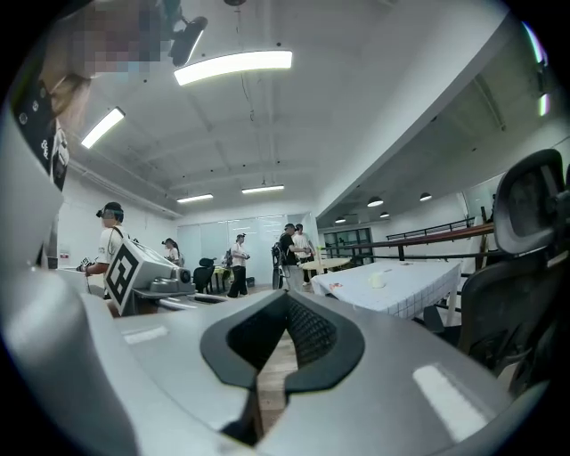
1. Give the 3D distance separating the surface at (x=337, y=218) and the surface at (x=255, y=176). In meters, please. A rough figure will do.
~4.4 m
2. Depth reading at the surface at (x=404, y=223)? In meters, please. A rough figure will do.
~5.8 m
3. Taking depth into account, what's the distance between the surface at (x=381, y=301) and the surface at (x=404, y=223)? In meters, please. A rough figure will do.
~7.9 m
